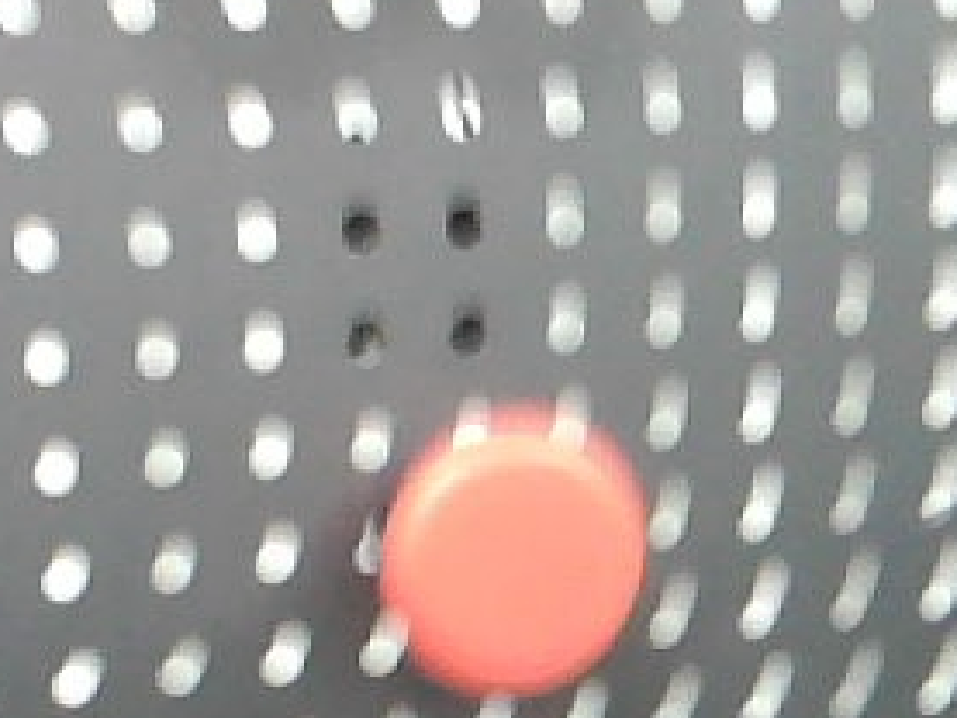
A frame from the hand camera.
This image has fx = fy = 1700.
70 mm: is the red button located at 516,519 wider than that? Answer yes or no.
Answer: no
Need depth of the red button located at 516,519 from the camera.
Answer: It's roughly 245 mm from the lens.
